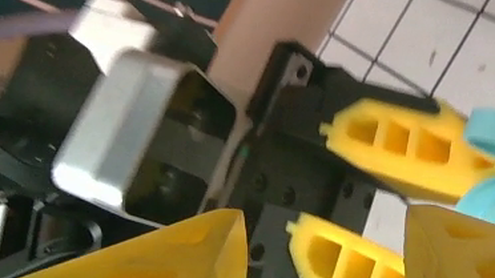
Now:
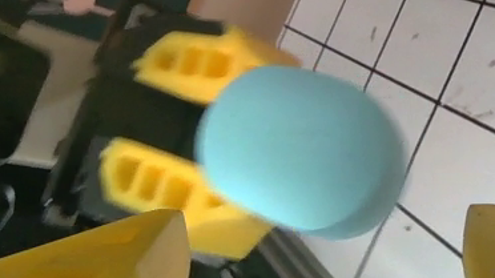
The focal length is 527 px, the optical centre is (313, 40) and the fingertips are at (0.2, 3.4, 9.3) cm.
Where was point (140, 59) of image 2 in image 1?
[328, 125]
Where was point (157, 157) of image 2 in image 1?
[362, 246]
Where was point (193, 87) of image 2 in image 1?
[405, 169]
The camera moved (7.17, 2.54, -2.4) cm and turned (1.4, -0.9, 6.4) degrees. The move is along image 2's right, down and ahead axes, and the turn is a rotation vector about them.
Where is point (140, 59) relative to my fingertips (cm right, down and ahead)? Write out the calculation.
Same point in image 1: (328, 125)
Lens distortion: small
Without the rotation = (328, 125) rotated by (-1.4, 0.9, -6.4) degrees = (347, 136)
Parallax in x = 347 − 140 = 207 px
Pixels from centre = 347 − 313 = 34 px
Depth = (focal length × move right − pixels from centre × move ahead) ÷ parallax = (527 × 7.17 − 34 × (-2.4)) ÷ 207 = (3778.59 − (-81.6)) ÷ 207 = 3860.19 ÷ 207 = 18.6 cm
Right of the camera = (x − centre x) × depth ÷ focal length = (140 − 313) × 18.6 ÷ 527 = -6.1 cm
Down from the camera = (y − centre y) × depth ÷ focal length = (59 − 40) × 18.6 ÷ 527 = 0.7 cm
Offset = (right, down, depth) − fingertips = (-6.1, 0.7, 18.6) − (0.2, 3.4, 9.3) = (-6.3, -2.7, 9.3) cm
Between the fingers? no
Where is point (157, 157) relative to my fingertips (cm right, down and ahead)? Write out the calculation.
Same point in image 1: (362, 246)
Lens distortion: small
Without the rotation = (362, 246) rotated by (-1.4, 0.9, -6.4) degrees = (395, 254)
Parallax in x = 395 − 157 = 238 px
Pixels from centre = 395 − 313 = 82 px
Depth = (focal length × move right − pixels from centre × move ahead) ÷ parallax = (527 × 7.17 − 82 × (-2.4)) ÷ 238 = (3778.59 − (-196.8)) ÷ 238 = 3975.39 ÷ 238 = 16.7 cm
Right of the camera = (x − centre x) × depth ÷ focal length = (157 − 313) × 16.7 ÷ 527 = -4.9 cm
Down from the camera = (y − centre y) × depth ÷ focal length = (157 − 40) × 16.7 ÷ 527 = 3.7 cm
Offset = (right, down, depth) − fingertips = (-4.9, 3.7, 16.7) − (0.2, 3.4, 9.3) = (-5.1, 0.3, 7.4) cm
Between the fingers? no
